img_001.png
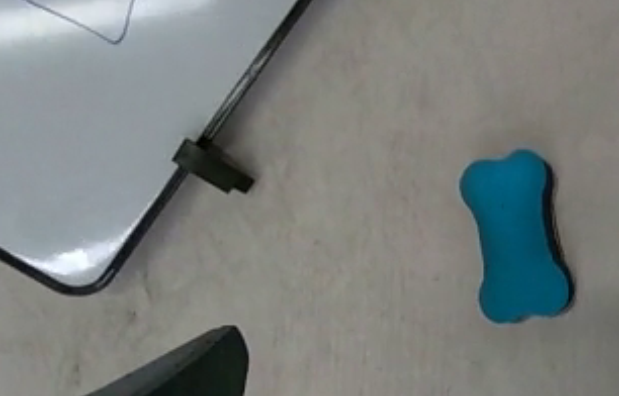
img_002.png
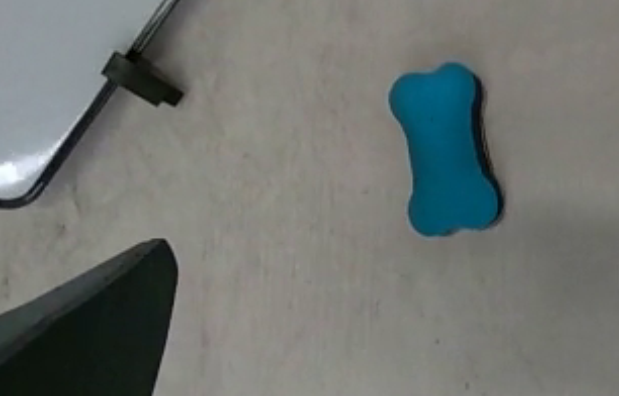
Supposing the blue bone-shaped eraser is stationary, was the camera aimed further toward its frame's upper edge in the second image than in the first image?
no
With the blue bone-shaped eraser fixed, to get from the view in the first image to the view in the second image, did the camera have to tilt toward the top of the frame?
no
